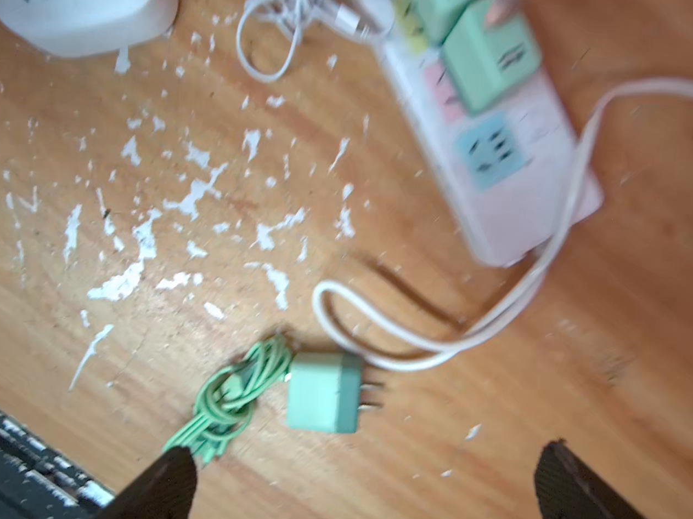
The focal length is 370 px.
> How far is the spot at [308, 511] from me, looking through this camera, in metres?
about 0.266 metres
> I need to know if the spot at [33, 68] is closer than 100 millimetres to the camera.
nope
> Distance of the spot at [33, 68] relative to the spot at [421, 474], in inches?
about 14.4 inches
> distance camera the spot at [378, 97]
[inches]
about 9.7 inches
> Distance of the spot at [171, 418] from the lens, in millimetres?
about 264 millimetres
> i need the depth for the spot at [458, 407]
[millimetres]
about 258 millimetres
